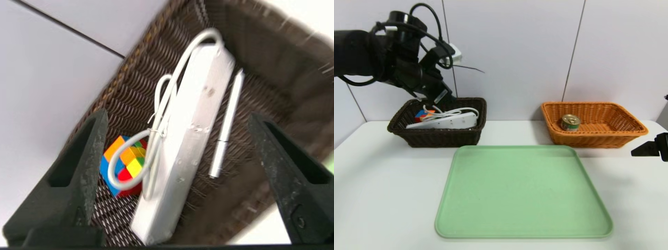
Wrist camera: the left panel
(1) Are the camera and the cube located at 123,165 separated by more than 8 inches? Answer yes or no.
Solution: Yes.
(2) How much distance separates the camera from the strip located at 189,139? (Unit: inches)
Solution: 10.1
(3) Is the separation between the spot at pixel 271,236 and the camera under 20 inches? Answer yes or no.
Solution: Yes.
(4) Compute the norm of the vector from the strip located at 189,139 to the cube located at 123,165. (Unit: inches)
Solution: 3.6
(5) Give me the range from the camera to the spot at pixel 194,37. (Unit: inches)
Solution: 10.5
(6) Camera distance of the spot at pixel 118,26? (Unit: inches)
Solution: 8.4
